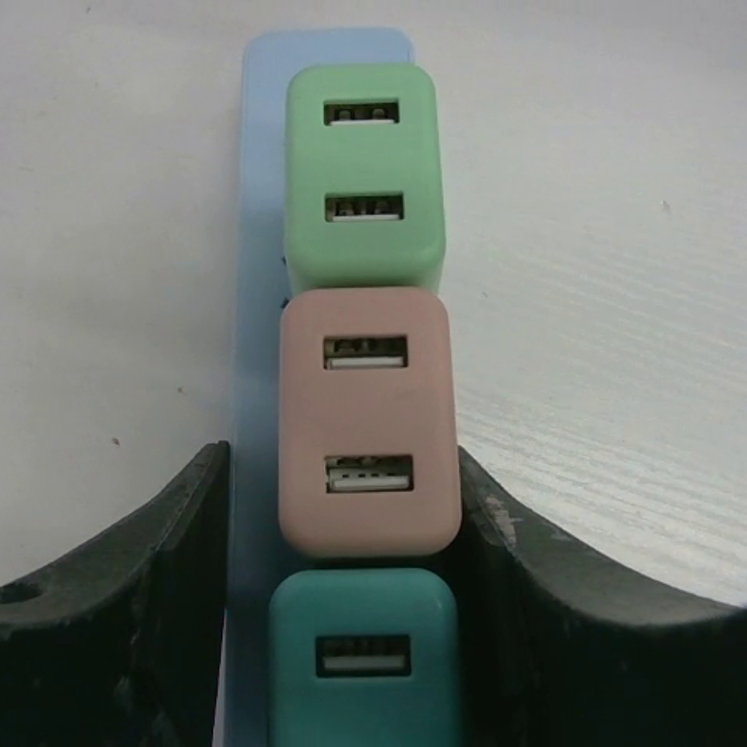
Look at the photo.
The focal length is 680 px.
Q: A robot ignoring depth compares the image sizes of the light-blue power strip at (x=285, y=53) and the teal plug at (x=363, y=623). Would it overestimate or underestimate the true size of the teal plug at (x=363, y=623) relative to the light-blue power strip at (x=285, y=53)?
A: Overestimate.
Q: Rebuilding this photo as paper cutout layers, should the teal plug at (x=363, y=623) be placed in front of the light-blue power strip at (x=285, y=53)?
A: Yes.
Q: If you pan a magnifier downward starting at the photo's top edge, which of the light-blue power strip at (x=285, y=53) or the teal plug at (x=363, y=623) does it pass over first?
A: The light-blue power strip.
